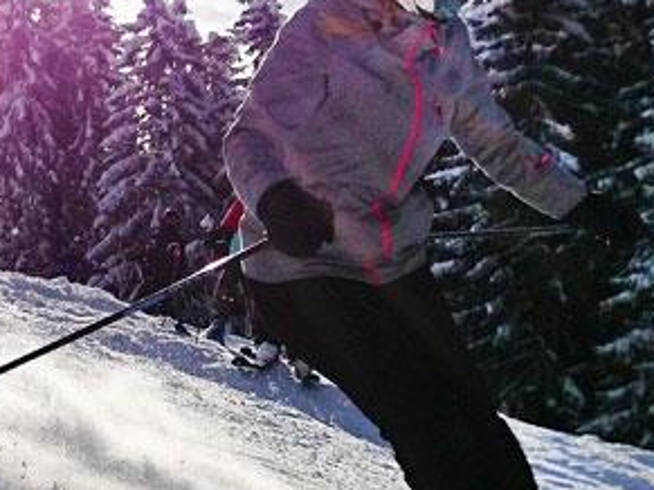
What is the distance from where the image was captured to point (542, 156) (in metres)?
4.42

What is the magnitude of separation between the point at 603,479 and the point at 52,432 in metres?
4.77

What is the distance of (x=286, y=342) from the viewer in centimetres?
407

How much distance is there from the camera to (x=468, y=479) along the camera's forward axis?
3718 millimetres

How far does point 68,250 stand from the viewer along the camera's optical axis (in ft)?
119

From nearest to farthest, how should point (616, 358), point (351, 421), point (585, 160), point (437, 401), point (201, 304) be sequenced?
point (437, 401) < point (351, 421) < point (616, 358) < point (585, 160) < point (201, 304)

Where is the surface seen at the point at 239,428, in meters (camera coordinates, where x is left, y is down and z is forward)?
(0.47, 0.96, 7.75)

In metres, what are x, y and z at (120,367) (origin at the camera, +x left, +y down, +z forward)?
(1.21, 0.72, 8.51)

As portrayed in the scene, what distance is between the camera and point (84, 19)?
3768cm

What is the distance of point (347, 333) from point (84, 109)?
34.0 m

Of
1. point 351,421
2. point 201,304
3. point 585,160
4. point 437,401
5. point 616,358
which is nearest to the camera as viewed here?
point 437,401

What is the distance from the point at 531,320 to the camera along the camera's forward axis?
2426cm

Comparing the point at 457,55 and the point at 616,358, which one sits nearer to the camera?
the point at 457,55

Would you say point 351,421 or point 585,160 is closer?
point 351,421

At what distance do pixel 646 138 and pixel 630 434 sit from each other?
4105mm

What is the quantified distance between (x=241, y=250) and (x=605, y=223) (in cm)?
116

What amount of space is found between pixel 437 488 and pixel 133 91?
30285 millimetres

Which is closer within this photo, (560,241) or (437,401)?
(437,401)

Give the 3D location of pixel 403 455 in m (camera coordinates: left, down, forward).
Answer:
(-0.18, 0.54, 3.84)

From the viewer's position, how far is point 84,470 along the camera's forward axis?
5.21m

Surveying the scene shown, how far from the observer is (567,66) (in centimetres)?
2535

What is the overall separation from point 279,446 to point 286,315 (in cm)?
363

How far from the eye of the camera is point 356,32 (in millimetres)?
3962
